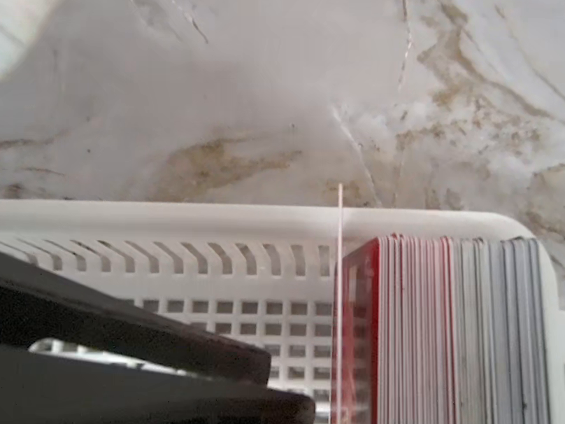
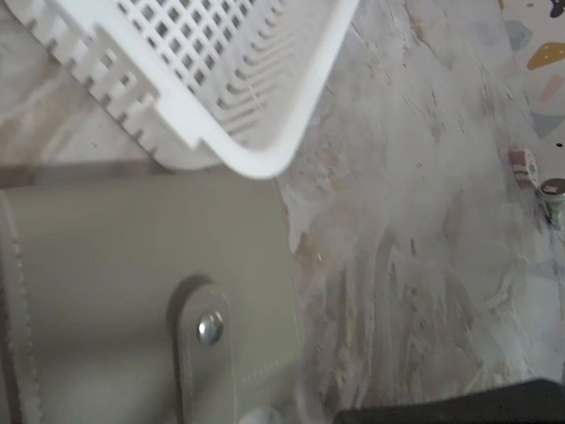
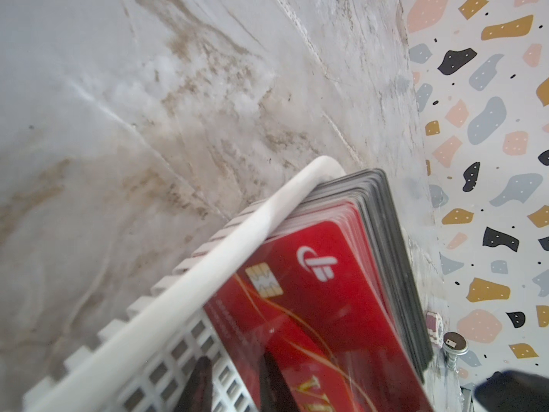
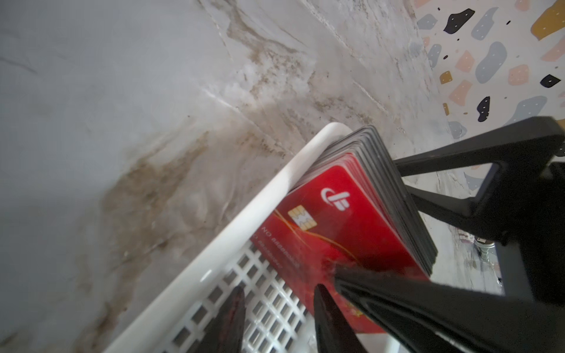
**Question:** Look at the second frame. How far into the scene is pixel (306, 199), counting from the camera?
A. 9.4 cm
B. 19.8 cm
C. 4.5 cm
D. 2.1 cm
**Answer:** B

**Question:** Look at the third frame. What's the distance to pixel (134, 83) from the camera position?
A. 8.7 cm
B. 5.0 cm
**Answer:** A

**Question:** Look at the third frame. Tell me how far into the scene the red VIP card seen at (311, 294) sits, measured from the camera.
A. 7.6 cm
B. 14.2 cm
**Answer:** A

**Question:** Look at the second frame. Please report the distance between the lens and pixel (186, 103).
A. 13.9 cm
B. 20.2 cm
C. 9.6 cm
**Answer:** C

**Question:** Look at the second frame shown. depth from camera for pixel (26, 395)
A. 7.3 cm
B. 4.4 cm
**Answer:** A

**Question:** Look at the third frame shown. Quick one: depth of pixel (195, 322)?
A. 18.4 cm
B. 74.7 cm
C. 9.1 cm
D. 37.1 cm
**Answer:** C

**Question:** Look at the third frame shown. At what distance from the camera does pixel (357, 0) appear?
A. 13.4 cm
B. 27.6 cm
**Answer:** B

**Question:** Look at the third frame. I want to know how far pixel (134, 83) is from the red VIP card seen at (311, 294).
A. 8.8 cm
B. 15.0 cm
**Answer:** A

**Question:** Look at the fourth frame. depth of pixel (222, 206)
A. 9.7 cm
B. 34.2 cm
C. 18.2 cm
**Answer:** A

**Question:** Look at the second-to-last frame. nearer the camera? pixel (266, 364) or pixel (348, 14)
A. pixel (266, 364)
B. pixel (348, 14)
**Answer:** A

